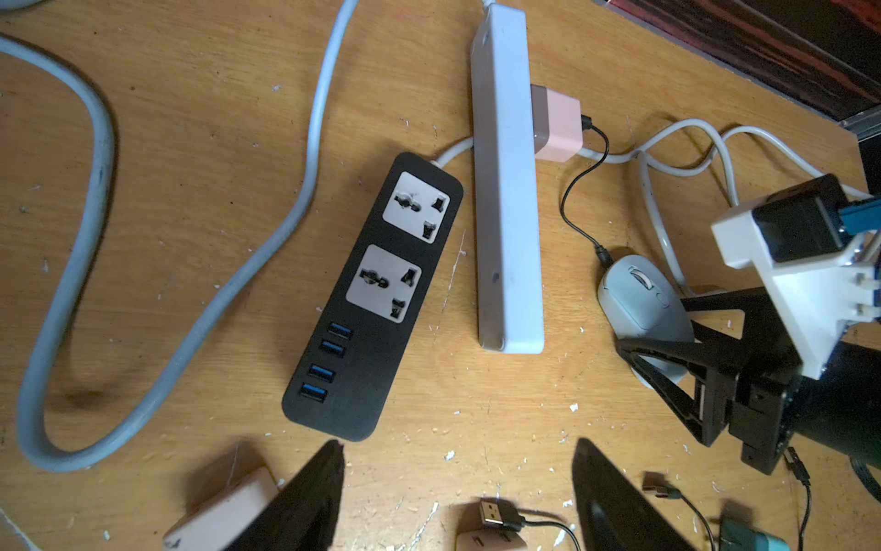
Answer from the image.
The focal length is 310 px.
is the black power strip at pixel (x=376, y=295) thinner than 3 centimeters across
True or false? False.
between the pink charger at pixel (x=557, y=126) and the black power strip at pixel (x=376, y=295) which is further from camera The pink charger.
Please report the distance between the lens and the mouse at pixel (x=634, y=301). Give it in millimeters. 244 millimeters.
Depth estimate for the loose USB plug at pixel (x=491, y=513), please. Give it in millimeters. 198 millimeters.
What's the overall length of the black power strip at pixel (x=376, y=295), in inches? 6.2 inches.
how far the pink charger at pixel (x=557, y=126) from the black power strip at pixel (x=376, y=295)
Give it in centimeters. 16.8 centimeters.
